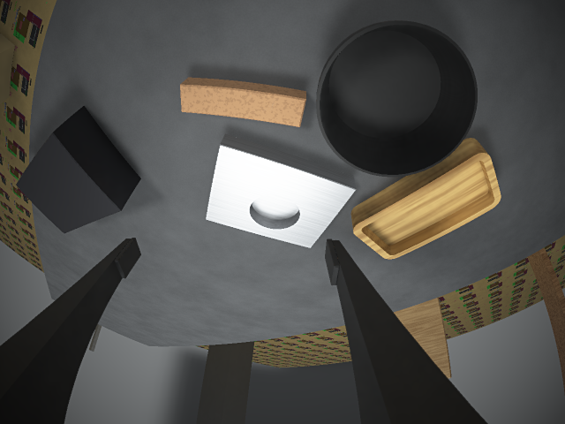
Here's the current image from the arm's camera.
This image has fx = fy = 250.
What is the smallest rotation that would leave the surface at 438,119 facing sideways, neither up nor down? approx. 19 degrees
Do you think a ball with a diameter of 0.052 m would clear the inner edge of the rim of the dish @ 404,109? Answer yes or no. yes
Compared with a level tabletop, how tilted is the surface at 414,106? approx. 0 degrees
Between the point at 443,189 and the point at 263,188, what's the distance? approx. 0.138 m
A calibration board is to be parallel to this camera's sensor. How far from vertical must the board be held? approx. 42 degrees
